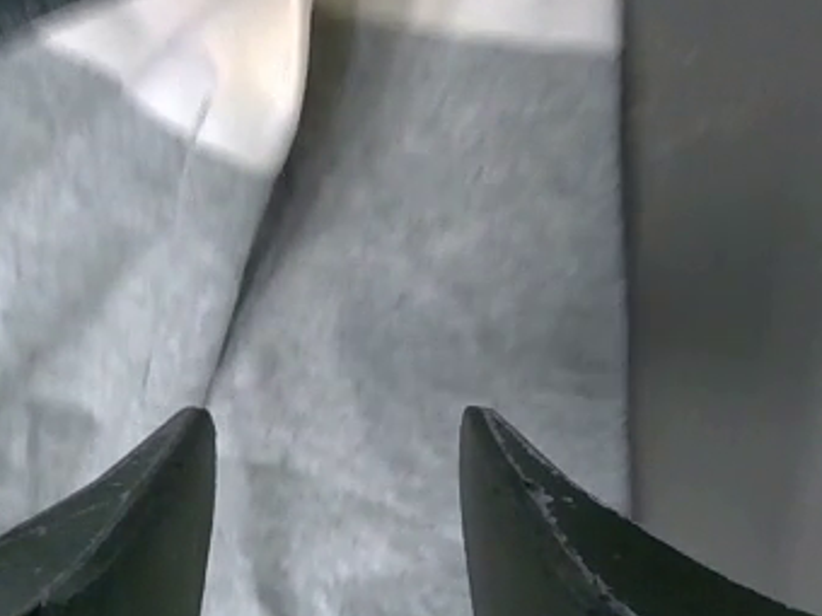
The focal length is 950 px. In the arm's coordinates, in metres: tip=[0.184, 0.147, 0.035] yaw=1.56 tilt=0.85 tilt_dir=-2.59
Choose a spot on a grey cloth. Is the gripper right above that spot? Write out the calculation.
Grey cloth: pixel (88, 279)
Where the gripper would land: (410, 389)
Gap right in the picture ≈ -0.078 m
Gap up in the picture ≈ 0.013 m
Picture right, in the arm's axes = (cos(yaw), sin(yaw)) = (cos(1.56), sin(1.56)) = (0.011, 1.000)
Picture up, in the arm's axes = (-sin(yaw), cos(yaw)) = (-1.000, 0.011)
Move = gap right · picture right + gap up · picture up = -0.078 · (0.011, 1.000) + 0.013 · (-1.000, 0.011) = (-0.014, -0.078) m
Target = tip + move = (0.184, 0.147) + (-0.014, -0.078) = (0.170, 0.069) m
Distance to move = √((-0.014)² + (-0.078)²) = 0.079 m
Lined up (within 0.02 m)? 0.079 ≥ 0.02, so no
